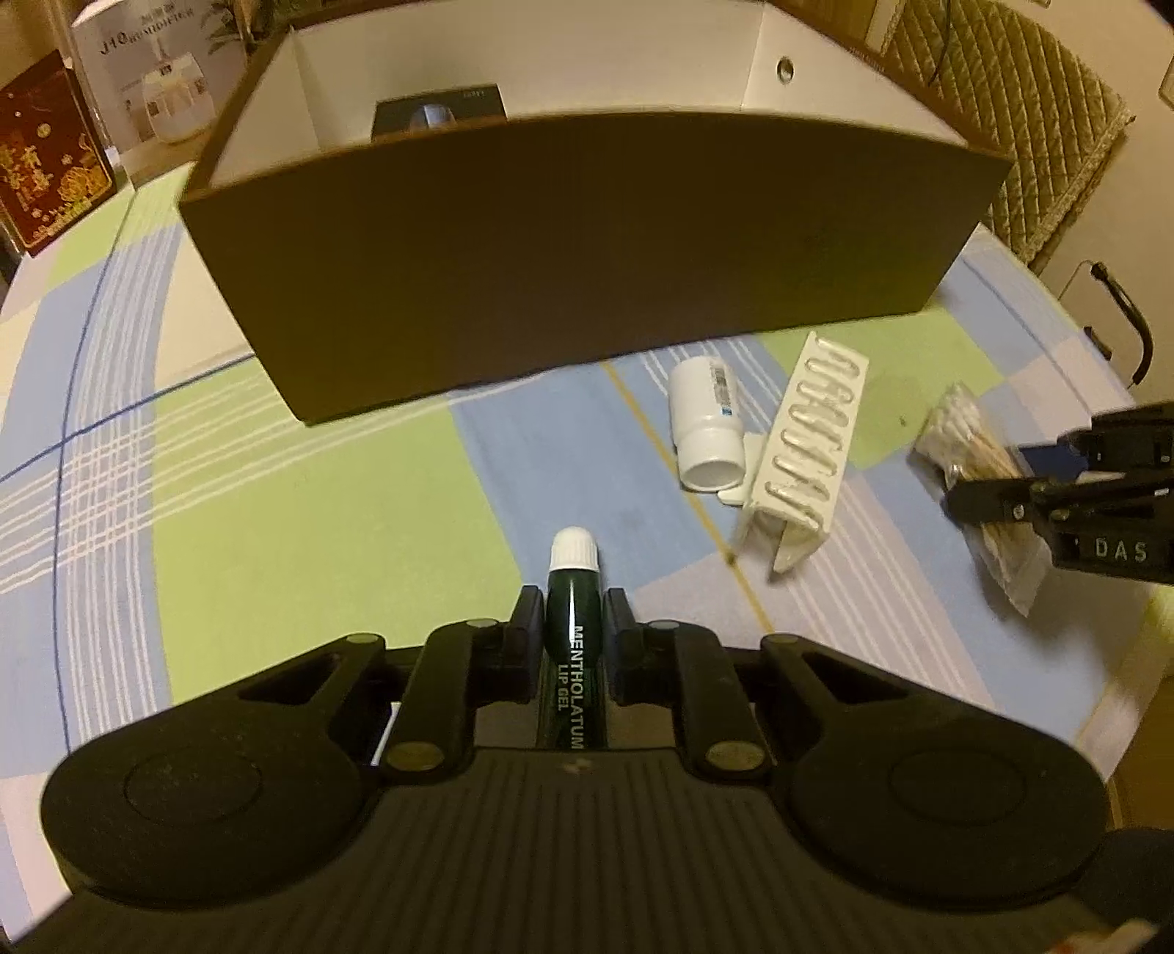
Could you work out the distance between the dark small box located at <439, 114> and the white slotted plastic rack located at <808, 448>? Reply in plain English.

Estimated: 26.7 centimetres.

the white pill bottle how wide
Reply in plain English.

The white pill bottle: about 2.7 centimetres.

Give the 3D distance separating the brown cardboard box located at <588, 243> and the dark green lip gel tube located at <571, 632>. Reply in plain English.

Approximately 12.3 centimetres.

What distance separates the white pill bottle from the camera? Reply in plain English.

I'd estimate 19.2 centimetres.

